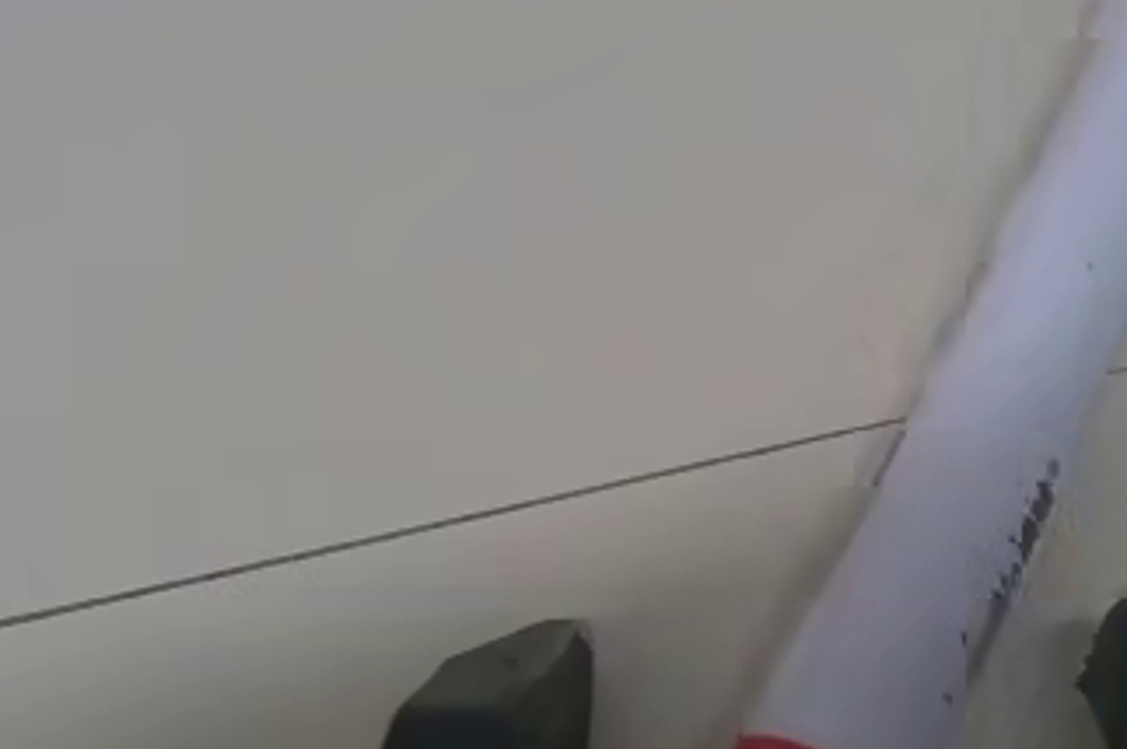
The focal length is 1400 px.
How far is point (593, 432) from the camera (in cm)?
11.6
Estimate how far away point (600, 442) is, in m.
0.12
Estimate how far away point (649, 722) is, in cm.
10.5
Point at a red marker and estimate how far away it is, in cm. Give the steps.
Position in the image: (1006, 526)
Endpoints: (843, 553), (996, 630)
Size in pixels = sqrt((996 - 843)^2 + (630 - 553)^2) = 171 px
Physical size ≈ 1.3 cm
Distance = focal length * physical size / size in pixels = 1400 * 1.3 / 171 = 10.6 cm
